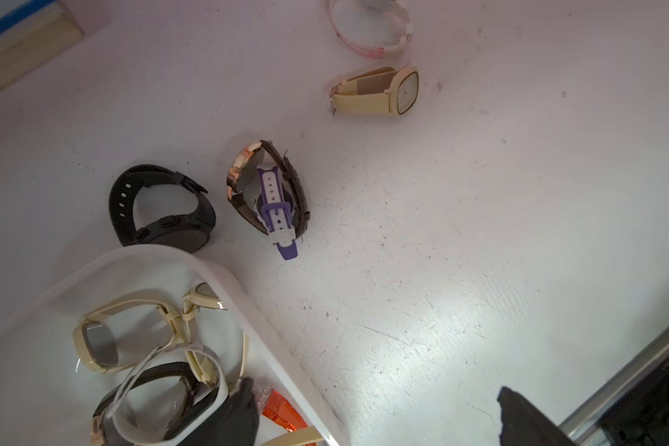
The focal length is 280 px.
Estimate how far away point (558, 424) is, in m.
0.281
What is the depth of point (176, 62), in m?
0.225
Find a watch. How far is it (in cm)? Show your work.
Pixel: (382, 92)
Endpoints: (330, 96), (417, 89)
Apparent size = √((417 − 330)² + (96 − 89)²) = 87 px
True size ≈ 7.3 cm
Depth = focal length × true size / apparent size = 280 × 7.3 / 87 = 23.5 cm
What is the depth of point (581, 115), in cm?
27.6
